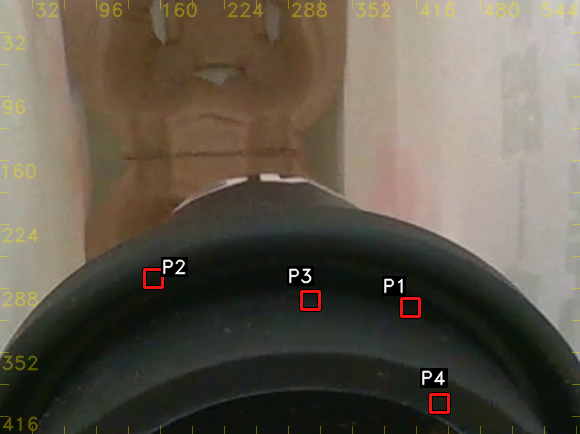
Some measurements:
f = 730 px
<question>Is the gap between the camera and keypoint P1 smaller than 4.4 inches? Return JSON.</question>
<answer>{"result": true}</answer>
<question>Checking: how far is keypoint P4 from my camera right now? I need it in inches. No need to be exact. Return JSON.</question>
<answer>{"result_in": 3}</answer>
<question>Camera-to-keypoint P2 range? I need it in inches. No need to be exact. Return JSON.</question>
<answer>{"result_in": 3}</answer>
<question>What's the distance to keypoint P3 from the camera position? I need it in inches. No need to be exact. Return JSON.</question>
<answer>{"result_in": 3}</answer>
